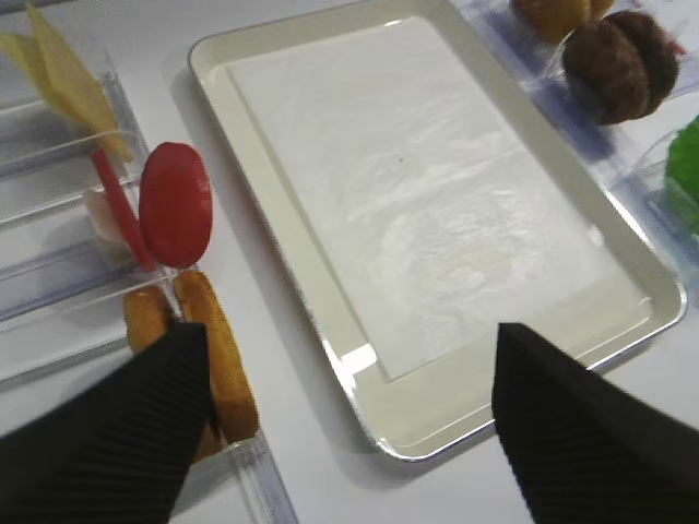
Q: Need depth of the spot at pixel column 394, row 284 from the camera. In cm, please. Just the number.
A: 38.4
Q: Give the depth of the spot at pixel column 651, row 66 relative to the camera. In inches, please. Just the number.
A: 16.4
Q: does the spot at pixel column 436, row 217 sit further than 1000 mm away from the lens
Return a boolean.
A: False
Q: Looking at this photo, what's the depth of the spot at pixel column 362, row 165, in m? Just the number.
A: 0.430
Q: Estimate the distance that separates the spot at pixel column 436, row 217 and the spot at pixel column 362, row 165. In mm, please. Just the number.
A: 73
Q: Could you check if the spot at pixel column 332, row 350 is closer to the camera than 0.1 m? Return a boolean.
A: False
